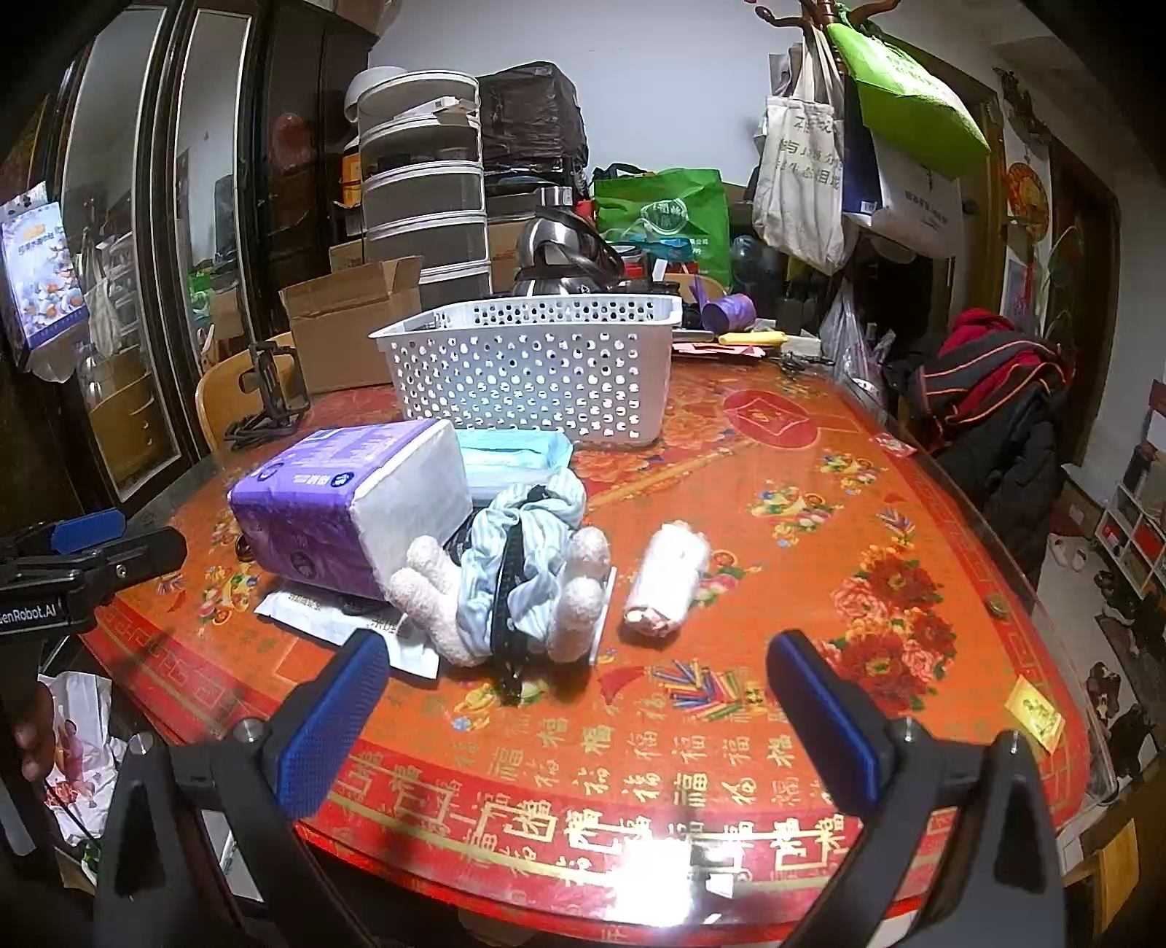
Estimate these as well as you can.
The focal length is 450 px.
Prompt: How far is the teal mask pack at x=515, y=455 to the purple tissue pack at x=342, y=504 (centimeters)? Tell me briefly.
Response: Looks like 17.7 cm.

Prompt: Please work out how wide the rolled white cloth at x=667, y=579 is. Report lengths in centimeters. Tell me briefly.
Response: 3.4 cm or so.

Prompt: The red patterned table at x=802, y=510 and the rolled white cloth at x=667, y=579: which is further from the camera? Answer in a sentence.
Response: The red patterned table is deeper.

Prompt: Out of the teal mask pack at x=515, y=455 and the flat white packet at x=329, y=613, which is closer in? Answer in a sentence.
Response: The flat white packet sits closer.

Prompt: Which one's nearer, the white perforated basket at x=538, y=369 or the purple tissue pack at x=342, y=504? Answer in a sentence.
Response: The closer one is the purple tissue pack.

